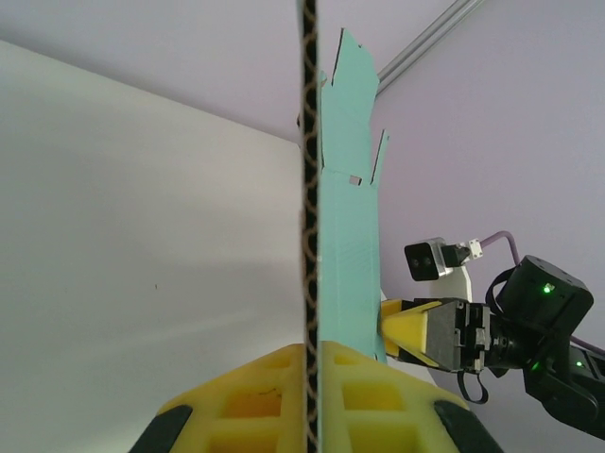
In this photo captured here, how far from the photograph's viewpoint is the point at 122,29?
51.3 centimetres

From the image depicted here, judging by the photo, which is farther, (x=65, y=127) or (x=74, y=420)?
(x=65, y=127)

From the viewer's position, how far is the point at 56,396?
0.904 ft

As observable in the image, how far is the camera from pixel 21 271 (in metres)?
0.302

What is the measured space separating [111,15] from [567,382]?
25.93 inches

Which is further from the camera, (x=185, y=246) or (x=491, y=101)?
(x=491, y=101)

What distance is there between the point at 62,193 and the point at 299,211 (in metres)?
0.454

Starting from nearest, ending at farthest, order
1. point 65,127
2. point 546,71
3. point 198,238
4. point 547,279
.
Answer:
point 547,279 < point 65,127 < point 198,238 < point 546,71

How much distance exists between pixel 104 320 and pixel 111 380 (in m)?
0.054

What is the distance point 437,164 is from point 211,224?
1.727 ft

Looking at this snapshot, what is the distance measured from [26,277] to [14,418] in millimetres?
108

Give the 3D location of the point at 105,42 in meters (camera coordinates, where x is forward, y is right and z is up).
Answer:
(0.519, -0.274, 0.260)

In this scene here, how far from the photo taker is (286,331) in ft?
1.715

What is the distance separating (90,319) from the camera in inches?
12.78

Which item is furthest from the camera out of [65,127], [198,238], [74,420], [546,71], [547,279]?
[546,71]

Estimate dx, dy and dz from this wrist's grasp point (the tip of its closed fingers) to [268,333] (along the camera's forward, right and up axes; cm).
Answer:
(40.0, -4.2, -10.8)

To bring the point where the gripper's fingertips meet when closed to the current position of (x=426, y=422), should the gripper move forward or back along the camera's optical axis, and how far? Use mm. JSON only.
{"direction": "back", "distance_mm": 35}

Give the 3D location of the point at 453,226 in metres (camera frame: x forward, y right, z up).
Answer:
(0.784, 0.327, 0.001)

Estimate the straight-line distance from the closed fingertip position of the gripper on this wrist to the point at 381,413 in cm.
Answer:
3.5

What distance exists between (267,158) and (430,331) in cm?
57.3

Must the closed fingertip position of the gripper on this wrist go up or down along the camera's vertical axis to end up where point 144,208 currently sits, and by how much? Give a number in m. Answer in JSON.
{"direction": "up", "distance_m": 0.057}

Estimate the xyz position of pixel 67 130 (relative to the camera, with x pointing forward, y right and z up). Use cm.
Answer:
(41.4, -26.1, 10.8)

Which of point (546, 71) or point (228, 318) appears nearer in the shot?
point (228, 318)

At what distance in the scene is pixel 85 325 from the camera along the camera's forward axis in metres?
0.319

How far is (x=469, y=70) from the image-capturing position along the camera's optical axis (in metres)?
0.758

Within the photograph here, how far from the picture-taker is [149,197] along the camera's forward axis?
45.8 cm

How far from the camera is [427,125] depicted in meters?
0.815
